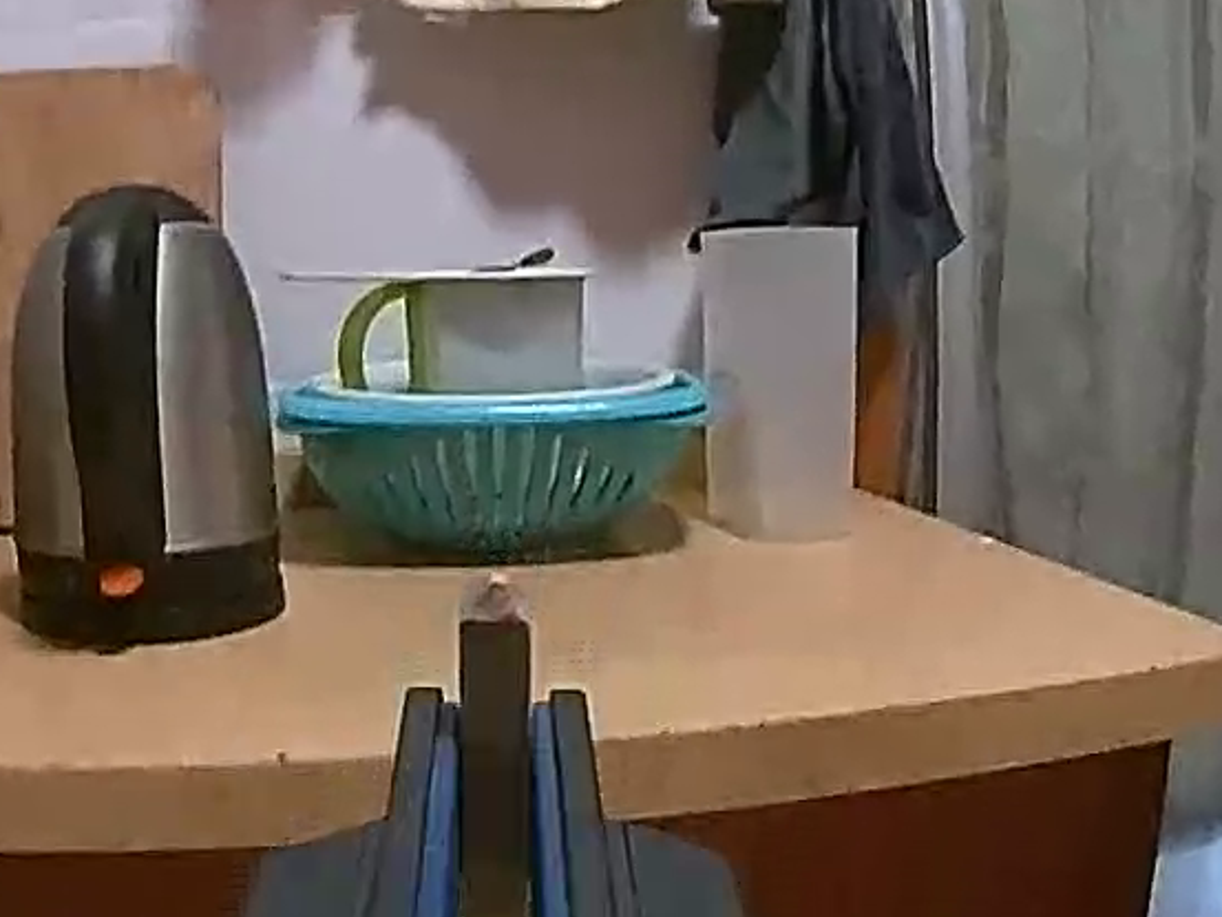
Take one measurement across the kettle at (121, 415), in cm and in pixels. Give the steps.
True span: about 13.8 cm
Endpoints: (11, 423), (269, 405)
Span in pixels = sqrt((269 - 11)^2 + (423 - 405)^2) = 259 px
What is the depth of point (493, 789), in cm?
11.1
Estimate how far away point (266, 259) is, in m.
1.072
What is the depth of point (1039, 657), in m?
0.611
